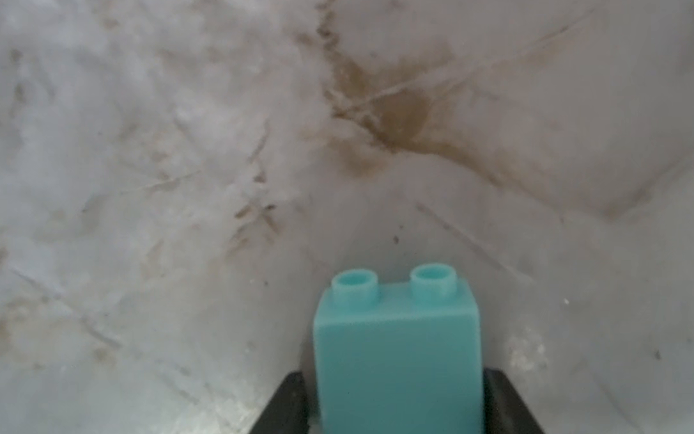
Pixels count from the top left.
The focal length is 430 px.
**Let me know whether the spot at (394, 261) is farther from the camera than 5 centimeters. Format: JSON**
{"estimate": true}

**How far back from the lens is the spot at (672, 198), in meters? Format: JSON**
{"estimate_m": 0.088}

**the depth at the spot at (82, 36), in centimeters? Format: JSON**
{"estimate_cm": 9.2}

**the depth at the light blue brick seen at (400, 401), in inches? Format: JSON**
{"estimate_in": 3.4}

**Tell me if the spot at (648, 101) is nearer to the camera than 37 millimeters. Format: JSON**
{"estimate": false}

